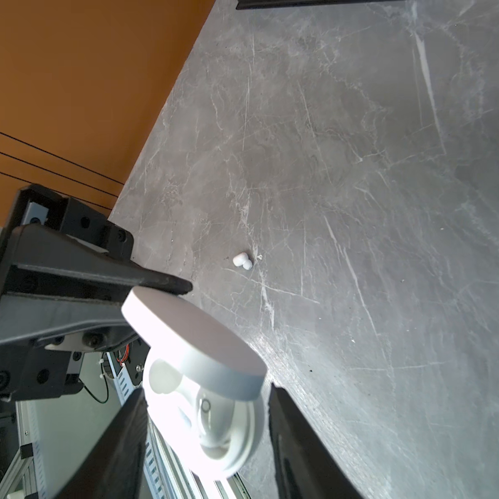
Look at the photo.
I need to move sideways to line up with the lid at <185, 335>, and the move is 0.7 cm left.
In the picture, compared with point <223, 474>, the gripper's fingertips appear higher.
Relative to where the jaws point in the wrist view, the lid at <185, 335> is 2.9 cm up.
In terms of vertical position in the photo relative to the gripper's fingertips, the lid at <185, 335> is further up.
